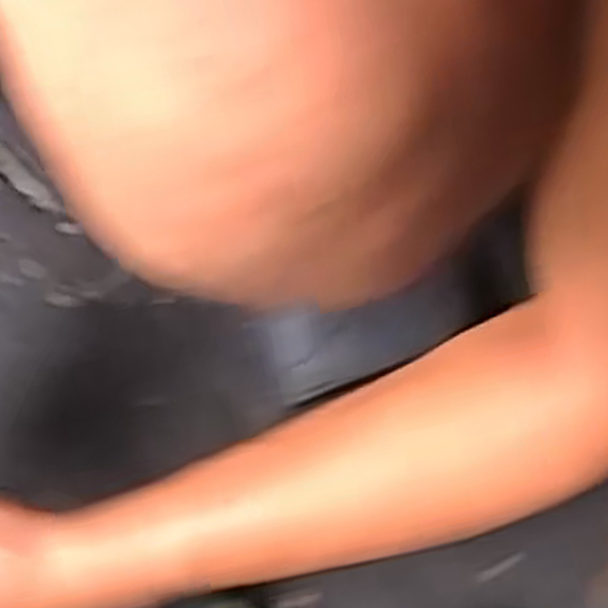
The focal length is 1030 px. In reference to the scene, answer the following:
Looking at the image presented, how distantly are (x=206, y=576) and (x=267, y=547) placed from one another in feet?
0.106

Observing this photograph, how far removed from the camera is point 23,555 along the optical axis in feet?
1.348

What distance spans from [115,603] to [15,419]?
20.1cm

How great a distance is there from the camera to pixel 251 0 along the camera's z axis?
0.153 metres

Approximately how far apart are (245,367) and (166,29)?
44.6 cm

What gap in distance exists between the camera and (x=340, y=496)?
1.257 ft

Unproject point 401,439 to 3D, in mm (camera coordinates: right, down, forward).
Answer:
(36, 50, 375)

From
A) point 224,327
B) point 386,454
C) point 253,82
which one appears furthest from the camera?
point 224,327

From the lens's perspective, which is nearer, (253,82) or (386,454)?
(253,82)

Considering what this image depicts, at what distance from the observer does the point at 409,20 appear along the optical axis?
157mm

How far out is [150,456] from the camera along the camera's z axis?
22.50 inches

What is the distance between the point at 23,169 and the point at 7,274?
71 millimetres

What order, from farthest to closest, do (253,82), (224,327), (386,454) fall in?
(224,327), (386,454), (253,82)

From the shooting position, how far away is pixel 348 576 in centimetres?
55.8

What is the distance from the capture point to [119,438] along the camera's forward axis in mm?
575

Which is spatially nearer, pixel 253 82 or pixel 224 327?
pixel 253 82

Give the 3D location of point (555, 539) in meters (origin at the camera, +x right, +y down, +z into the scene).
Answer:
(0.135, 0.126, 0.545)

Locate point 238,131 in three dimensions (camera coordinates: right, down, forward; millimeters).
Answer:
(-10, -27, 162)

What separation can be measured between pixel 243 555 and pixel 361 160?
10.26 inches

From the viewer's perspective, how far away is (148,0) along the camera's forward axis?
0.156m

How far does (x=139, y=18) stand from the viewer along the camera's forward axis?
0.157 meters
